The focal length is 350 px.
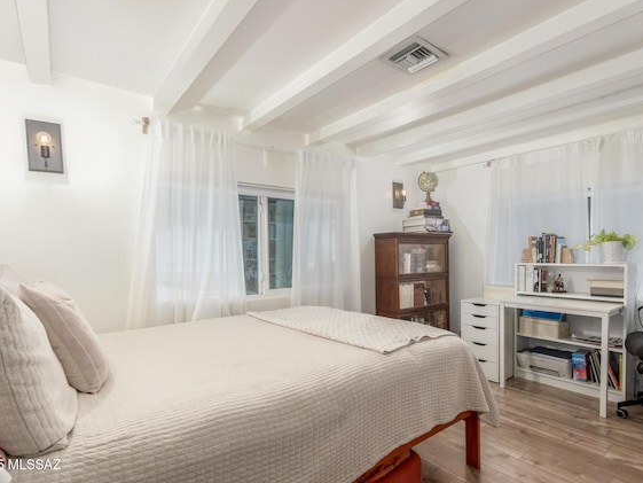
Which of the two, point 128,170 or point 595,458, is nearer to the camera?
point 595,458

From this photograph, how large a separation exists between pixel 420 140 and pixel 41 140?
295cm

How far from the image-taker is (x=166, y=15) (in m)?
1.75

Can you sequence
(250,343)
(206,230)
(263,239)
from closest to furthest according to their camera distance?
(250,343) → (206,230) → (263,239)

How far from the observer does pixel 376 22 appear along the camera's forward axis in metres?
1.73

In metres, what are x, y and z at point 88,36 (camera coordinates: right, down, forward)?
(-1.27, -1.12, 1.92)

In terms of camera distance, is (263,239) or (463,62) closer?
(463,62)

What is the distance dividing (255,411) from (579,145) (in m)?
3.57

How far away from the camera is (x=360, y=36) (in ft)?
6.02

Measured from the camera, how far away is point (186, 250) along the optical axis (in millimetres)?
2656

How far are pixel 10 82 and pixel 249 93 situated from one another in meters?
1.44

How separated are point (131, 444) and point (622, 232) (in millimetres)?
3693

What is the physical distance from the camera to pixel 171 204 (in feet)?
8.57

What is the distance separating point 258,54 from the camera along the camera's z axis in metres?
2.06

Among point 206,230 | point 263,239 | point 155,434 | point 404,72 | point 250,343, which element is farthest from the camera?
point 263,239

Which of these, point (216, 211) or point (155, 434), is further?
point (216, 211)

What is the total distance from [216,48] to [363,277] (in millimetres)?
2696

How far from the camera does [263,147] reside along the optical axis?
3180mm

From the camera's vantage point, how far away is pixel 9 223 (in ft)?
7.09

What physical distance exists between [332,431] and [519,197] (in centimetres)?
325

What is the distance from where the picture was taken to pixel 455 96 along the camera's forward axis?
8.08ft

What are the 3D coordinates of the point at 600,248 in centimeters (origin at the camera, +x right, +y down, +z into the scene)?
(243, 6, 296)

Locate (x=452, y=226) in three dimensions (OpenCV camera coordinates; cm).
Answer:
(165, -19, 431)
